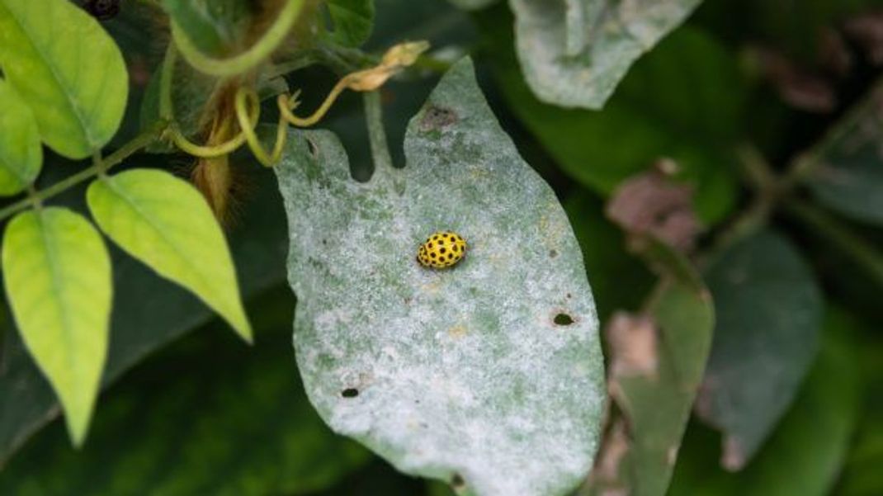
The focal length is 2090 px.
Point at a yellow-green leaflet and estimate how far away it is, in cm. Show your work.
Position in the image: (172, 236)
Endpoints: (106, 177), (251, 328)
Size in pixels = √((251 − 106)² + (328 − 177)²) = 209 px
Physical size ≈ 1.5 cm
Distance = focal length × physical size / size in pixels = 2090 × 1.5 / 209 = 15.0 cm
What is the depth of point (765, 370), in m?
0.22
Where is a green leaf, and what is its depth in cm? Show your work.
Position in the image: (456, 321)
Endpoints: (329, 134), (527, 491)
Size in pixels = √((527 − 329)² + (491 − 134)²) = 408 px
Physical size ≈ 3.2 cm
Distance = focal length × physical size / size in pixels = 2090 × 3.2 / 408 = 16.4 cm
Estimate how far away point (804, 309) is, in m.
0.23
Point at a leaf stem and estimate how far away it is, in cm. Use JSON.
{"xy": [377, 130], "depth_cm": 17.9}
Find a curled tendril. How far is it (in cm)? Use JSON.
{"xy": [224, 145], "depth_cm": 16.2}
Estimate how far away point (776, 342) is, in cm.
22.6
